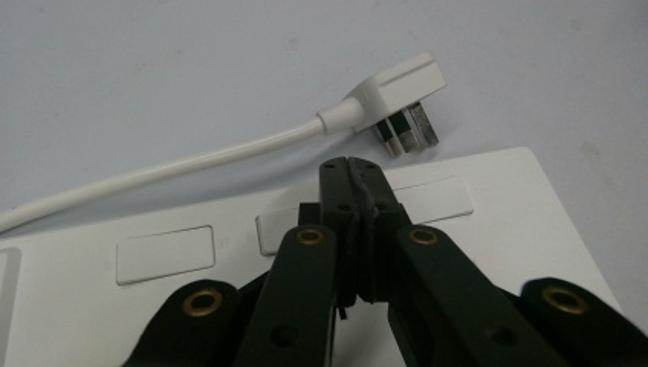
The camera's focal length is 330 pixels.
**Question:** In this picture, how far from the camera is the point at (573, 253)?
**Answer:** 0.108 m

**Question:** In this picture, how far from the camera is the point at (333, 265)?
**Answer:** 0.064 m

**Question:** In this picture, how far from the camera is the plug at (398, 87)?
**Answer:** 0.124 m

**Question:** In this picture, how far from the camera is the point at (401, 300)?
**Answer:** 0.073 m

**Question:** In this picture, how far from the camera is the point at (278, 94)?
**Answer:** 0.163 m

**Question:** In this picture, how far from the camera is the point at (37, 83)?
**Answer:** 0.161 m

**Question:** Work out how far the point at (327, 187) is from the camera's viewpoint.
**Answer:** 0.090 m

